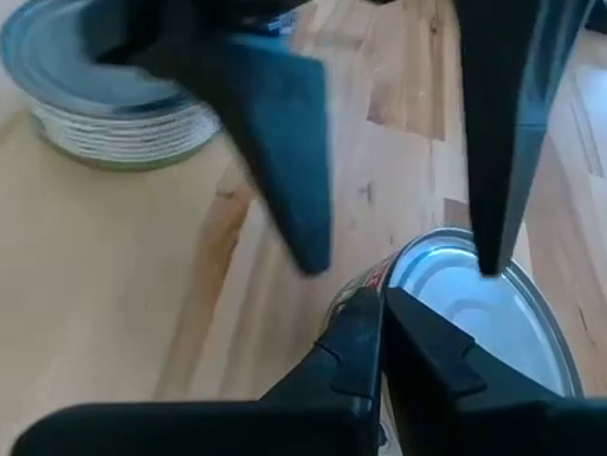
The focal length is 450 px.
The surface at (360, 104) has a depth from the camera of 24.8 cm.
Measured in 3D, the distance from the surface at (467, 43) to the surface at (24, 161) is 18.0 cm.
From the viewpoint of this photo, the surface at (256, 27) is 13.6 cm away.
Of the surface at (206, 91) and the surface at (467, 43), the more remote from the camera is the surface at (206, 91).
The z-distance from the camera to the surface at (121, 191) is 19.2 cm.
The distance separating the surface at (436, 326) and the surface at (256, 27) is roughly 10.3 cm.
